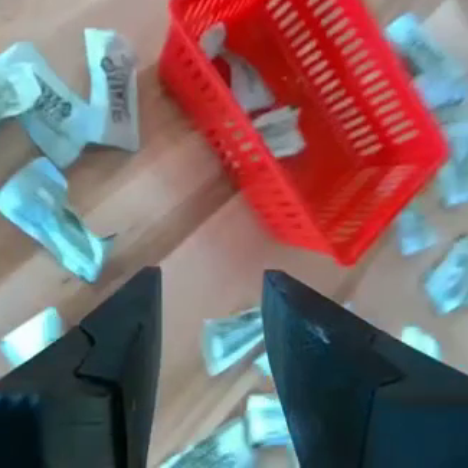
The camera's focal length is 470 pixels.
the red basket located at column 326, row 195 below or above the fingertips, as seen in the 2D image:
above
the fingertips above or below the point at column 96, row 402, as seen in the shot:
above
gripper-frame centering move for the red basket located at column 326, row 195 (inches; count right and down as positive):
[3.3, 1.4]
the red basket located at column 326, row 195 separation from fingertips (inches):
8.1
